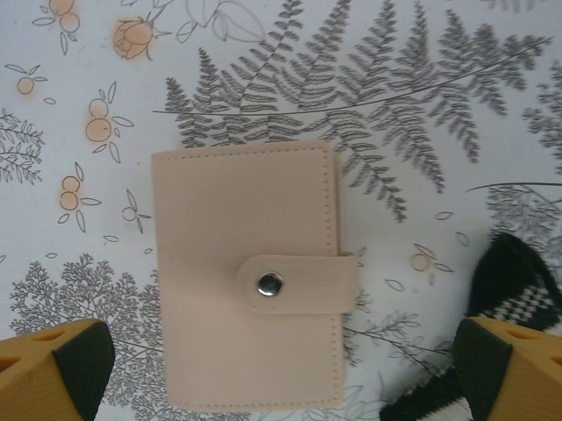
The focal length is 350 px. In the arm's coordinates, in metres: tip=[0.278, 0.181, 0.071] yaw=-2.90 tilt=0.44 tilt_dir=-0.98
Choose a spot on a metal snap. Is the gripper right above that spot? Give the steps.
Metal snap: pixel (270, 282)
Going straight down, the gripper lands at: (298, 298)
Offset right in the picture ≈ -0.010 m
Offset up in the picture ≈ 0.007 m
Picture right, in the arm's axes = (cos(yaw), sin(yaw)) = (cos(-2.90), sin(-2.90)) = (-0.971, -0.239)
Picture up, in the arm's axes = (-sin(yaw), cos(yaw)) = (0.239, -0.971)
Move = offset right · picture right + offset up · picture up = -0.010 · (-0.971, -0.239) + 0.007 · (0.239, -0.971) = (0.011, -0.004) m
New position = tip + move = (0.278, 0.181) + (0.011, -0.004) = (0.289, 0.177) m
Distance to move = √(0.011² + (-0.004)²) = 0.012 m
Lined up (within 0.02 m)? 0.012 < 0.02, so yes
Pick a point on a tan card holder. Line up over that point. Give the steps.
Tan card holder: pixel (219, 227)
Going straight down, the gripper lands at: (298, 298)
Offset right in the picture ≈ -0.029 m
Offset up in the picture ≈ 0.026 m
Picture right, in the arm's axes = (cos(yaw), sin(yaw)) = (cos(-2.90), sin(-2.90)) = (-0.971, -0.239)
Picture up, in the arm's axes = (-sin(yaw), cos(yaw)) = (0.239, -0.971)
Move = offset right · picture right + offset up · picture up = -0.029 · (-0.971, -0.239) + 0.026 · (0.239, -0.971) = (0.034, -0.018) m
New position = tip + move = (0.278, 0.181) + (0.034, -0.018) = (0.312, 0.163) m
Distance to move = √(0.034² + (-0.018)²) = 0.038 m
Lined up to begin with (within 0.02 m)? 0.038 ≥ 0.02, so no
